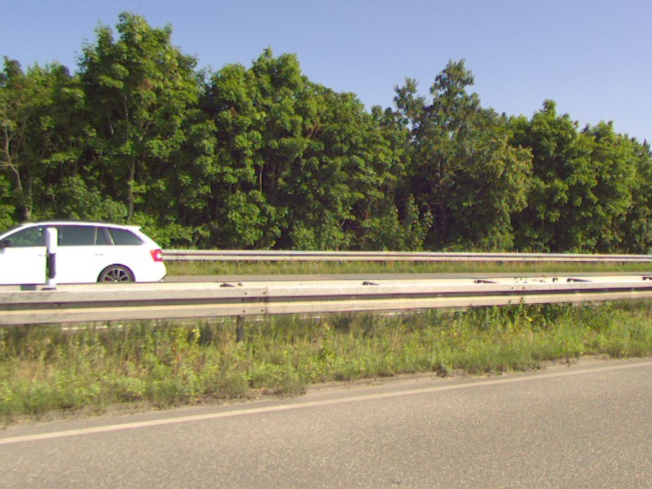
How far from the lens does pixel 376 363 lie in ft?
23.6

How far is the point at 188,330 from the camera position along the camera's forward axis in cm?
665

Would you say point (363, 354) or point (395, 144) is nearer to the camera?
point (363, 354)

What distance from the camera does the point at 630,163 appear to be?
35.3m

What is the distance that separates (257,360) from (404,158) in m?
25.7

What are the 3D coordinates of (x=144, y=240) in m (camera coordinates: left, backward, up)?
(3.61, -13.47, 0.07)

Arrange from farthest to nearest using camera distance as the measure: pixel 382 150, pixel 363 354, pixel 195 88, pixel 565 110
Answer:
1. pixel 565 110
2. pixel 382 150
3. pixel 195 88
4. pixel 363 354

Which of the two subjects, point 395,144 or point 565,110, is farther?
point 565,110

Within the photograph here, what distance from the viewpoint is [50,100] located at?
25.7 m

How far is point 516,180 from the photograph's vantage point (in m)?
32.0

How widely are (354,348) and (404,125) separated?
2607 cm

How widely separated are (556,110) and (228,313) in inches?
1230

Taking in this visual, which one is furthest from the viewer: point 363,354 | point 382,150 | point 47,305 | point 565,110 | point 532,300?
point 565,110

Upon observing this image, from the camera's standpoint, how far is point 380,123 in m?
32.6

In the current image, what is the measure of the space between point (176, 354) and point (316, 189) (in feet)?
69.4

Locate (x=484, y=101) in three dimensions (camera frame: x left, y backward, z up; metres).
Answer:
(-8.42, -35.14, 7.32)

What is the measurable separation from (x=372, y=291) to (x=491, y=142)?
2508 cm

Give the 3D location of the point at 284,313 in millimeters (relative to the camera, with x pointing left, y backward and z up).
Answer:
(510, -8297, -817)

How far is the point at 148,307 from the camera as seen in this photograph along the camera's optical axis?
274 inches

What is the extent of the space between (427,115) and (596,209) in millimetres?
11928

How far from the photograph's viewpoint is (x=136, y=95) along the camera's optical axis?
2505cm

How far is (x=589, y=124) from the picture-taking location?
120 feet

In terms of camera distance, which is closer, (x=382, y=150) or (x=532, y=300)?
(x=532, y=300)
